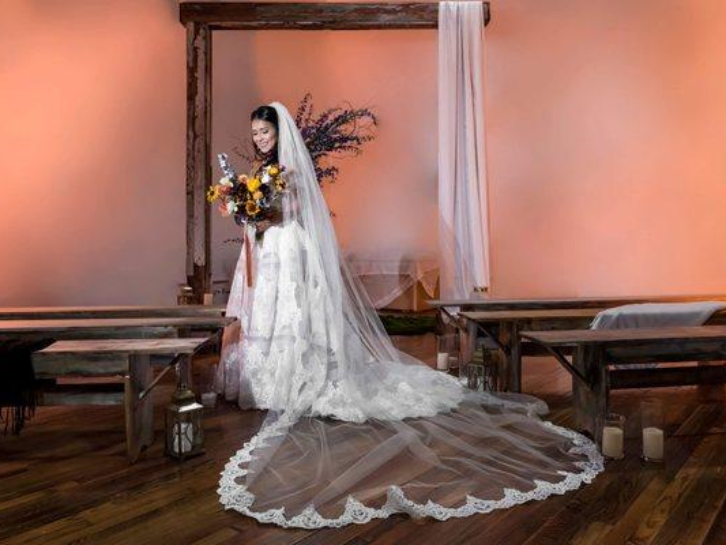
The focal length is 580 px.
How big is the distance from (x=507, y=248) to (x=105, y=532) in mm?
5043

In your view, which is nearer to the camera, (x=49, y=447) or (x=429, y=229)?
(x=49, y=447)

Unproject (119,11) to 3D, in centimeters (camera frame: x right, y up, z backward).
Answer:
(-231, 247, -540)

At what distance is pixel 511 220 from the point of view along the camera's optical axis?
6.08 m

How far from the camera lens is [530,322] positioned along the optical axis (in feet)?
10.6

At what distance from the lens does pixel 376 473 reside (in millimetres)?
2132

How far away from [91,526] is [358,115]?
5096mm

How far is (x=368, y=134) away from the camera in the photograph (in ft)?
22.5

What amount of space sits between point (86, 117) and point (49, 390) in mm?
3695

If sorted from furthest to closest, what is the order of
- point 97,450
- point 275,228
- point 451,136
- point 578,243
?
point 578,243 > point 451,136 > point 275,228 > point 97,450

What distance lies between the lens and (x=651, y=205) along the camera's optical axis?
5818 millimetres

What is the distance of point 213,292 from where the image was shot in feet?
19.1

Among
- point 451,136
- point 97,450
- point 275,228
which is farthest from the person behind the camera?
point 451,136

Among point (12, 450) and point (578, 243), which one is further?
point (578, 243)

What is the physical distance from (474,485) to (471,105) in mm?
3704

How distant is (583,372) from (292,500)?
59.0 inches

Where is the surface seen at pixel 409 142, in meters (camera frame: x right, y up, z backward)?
(0.55, 1.55, -6.88)

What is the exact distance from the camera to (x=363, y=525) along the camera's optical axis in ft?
5.77

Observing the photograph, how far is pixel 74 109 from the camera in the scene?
5.35 meters

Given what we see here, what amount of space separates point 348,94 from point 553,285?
3.20 meters

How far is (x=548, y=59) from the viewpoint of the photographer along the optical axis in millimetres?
5915

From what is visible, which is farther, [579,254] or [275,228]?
[579,254]

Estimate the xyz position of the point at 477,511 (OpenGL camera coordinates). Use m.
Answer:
(0.36, -0.76, -1.84)
